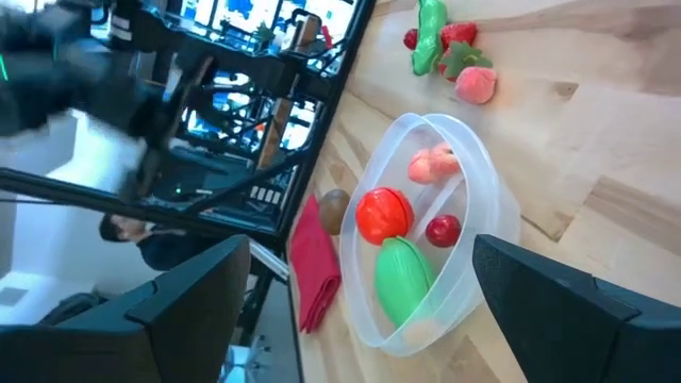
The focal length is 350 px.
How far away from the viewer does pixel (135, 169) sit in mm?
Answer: ~356 millimetres
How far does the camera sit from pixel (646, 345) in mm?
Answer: ~56 millimetres
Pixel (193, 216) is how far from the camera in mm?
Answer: ~739 millimetres
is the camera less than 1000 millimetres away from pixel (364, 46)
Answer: yes
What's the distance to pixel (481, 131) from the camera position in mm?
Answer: ~284 millimetres
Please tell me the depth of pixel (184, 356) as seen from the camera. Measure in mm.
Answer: ~68 millimetres
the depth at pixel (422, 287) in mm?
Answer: ~245 millimetres
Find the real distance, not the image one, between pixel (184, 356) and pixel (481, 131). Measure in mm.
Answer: ~274 millimetres
